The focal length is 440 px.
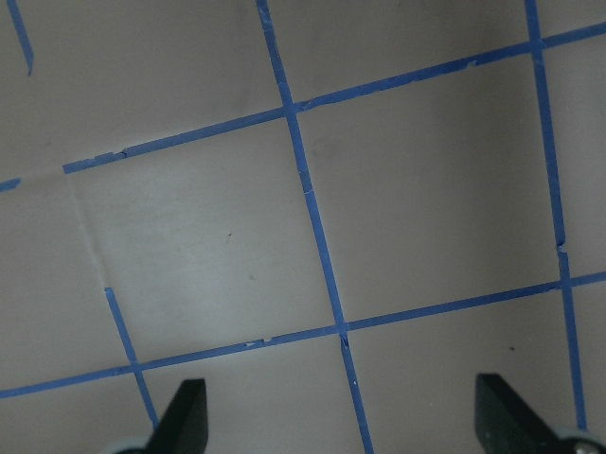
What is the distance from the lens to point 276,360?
505mm

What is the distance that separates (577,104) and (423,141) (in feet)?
0.481

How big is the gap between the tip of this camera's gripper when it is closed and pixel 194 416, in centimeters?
5.3

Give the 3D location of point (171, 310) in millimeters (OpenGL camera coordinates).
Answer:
(-151, -95, -499)

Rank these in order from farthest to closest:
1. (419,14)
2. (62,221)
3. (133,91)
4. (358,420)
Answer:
(358,420), (62,221), (133,91), (419,14)

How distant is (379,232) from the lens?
46.1 centimetres

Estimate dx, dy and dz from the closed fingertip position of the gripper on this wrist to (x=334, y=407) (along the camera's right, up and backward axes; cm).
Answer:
(2.3, -15.3, -35.4)

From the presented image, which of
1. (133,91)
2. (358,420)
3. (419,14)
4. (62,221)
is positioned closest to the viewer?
(419,14)

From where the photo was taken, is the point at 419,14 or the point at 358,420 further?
the point at 358,420

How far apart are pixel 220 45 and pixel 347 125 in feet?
0.479

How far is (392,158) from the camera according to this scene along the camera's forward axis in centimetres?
44.3

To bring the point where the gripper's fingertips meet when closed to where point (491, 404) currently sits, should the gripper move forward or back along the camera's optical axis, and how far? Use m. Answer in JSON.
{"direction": "back", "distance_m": 0.029}

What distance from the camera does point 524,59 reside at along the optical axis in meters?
0.412

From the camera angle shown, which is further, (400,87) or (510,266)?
(510,266)

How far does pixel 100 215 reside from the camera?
18.83 inches

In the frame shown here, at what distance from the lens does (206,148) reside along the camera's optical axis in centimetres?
45.4

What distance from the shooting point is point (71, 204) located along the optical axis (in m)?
0.478

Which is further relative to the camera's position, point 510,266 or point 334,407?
point 334,407

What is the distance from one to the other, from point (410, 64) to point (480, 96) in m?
0.074

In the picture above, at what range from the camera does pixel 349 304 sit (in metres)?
0.482

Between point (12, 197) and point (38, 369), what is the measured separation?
211 mm

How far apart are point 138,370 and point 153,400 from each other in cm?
4.3

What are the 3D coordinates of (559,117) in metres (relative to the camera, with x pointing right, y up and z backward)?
(0.244, 0.105, -0.422)

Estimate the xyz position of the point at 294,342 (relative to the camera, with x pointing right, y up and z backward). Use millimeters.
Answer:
(-11, -131, -498)

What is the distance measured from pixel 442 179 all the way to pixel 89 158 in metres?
0.368

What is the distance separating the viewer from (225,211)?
468 mm

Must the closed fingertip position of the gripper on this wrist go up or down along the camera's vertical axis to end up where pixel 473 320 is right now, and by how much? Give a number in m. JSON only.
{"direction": "down", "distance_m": 0.043}
